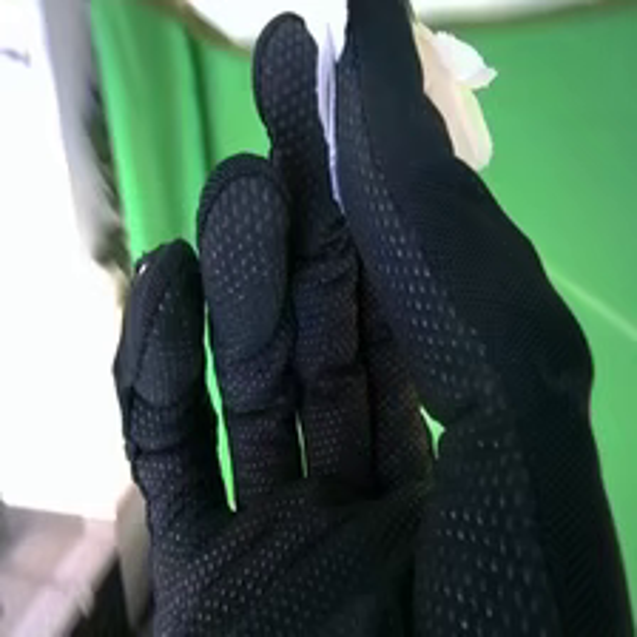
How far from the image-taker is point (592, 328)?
35.8 centimetres

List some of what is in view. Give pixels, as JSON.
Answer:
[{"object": "pale flower", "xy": [459, 100]}]
